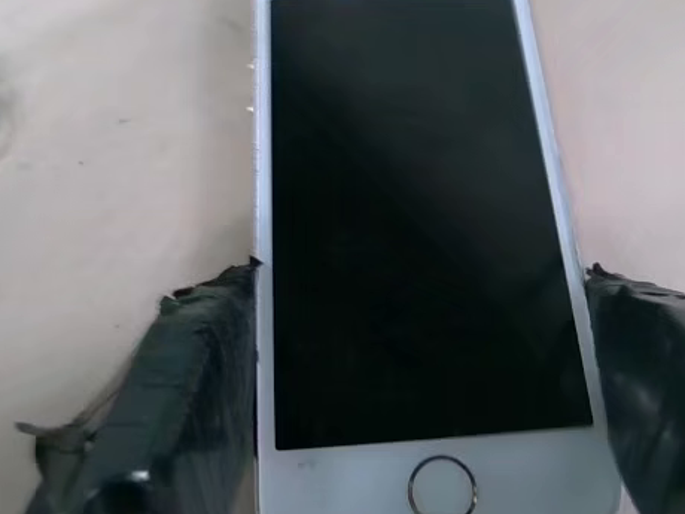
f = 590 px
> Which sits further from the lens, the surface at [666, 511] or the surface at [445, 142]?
the surface at [445, 142]
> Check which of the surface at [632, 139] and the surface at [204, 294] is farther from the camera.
the surface at [632, 139]
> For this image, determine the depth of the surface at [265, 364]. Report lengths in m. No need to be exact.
0.09m
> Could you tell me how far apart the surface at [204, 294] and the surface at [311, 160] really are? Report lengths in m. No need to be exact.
0.03m
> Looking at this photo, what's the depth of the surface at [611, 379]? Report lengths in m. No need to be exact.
0.09m
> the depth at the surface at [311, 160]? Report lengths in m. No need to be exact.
0.10m
